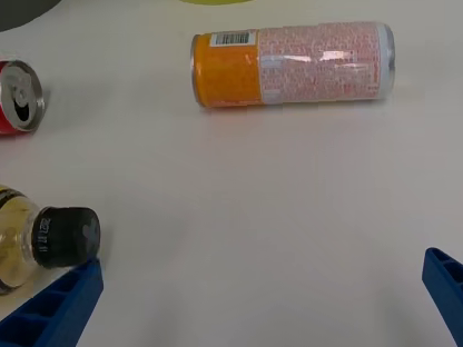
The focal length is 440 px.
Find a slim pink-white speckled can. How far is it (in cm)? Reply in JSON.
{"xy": [294, 65], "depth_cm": 28.3}
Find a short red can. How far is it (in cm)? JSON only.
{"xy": [17, 96], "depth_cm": 31.5}
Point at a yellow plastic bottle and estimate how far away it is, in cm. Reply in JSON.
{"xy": [15, 243], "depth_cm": 21.6}
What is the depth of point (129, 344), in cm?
22.1
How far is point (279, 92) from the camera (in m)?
0.29
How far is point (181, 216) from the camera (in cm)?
26.8
